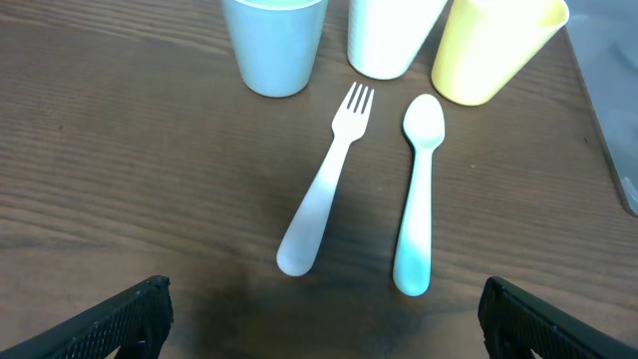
claw tip to the fork @ (x=297, y=250) distance: 10.0 centimetres.
Wrist camera up/down from the gripper axis toward the blue cup @ (x=275, y=26): Up.
TCP correction for the spoon @ (x=424, y=124): 8.1 centimetres right; 0.0 centimetres up.
lens-to-blue cup @ (x=275, y=26) distance: 19.7 centimetres.
estimated depth of the spoon @ (x=424, y=124): 25.3 centimetres.
the blue cup @ (x=275, y=26) left-right relation to gripper: Left.
